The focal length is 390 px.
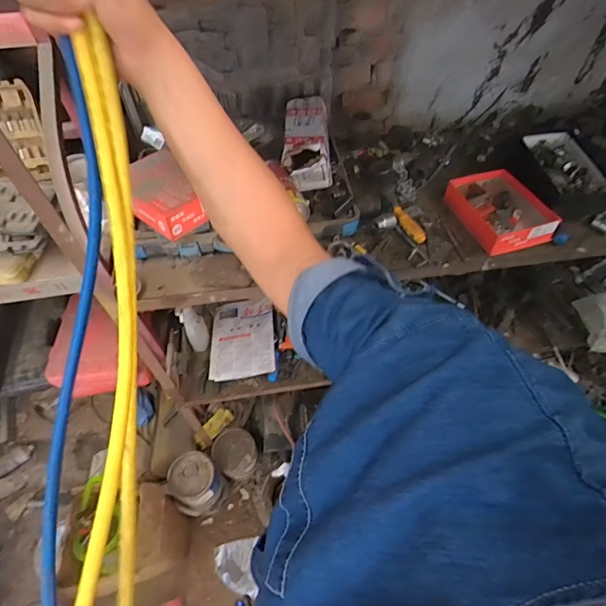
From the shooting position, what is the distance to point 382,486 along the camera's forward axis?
231 mm

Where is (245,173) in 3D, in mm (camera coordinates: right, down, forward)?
(-55, -123, 369)

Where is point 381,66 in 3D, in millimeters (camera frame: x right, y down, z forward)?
(195, -586, 966)

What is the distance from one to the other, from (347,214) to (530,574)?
0.746 metres

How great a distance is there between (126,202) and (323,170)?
0.570 m

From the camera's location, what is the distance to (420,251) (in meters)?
0.834

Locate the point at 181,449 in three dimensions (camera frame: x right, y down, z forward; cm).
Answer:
(-46.2, 55.5, 148.4)

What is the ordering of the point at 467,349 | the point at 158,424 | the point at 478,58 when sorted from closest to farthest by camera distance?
the point at 467,349 → the point at 478,58 → the point at 158,424

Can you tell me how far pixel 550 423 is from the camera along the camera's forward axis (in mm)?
194

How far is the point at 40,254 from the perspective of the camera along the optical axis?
0.842 m

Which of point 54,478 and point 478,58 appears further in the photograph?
point 478,58

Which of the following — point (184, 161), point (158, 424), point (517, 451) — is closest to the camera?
point (517, 451)

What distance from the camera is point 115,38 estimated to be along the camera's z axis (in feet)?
0.978

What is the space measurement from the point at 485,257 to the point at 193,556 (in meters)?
1.334

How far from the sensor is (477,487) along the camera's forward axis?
0.198m

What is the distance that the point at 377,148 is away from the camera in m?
1.029

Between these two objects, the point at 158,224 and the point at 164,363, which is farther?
the point at 164,363

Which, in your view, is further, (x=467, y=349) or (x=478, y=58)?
(x=478, y=58)

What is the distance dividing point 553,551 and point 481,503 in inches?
1.31

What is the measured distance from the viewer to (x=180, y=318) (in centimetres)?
108.4

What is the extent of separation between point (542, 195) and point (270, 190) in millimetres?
706

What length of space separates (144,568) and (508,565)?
1188 mm

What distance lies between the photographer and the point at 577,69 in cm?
99.4
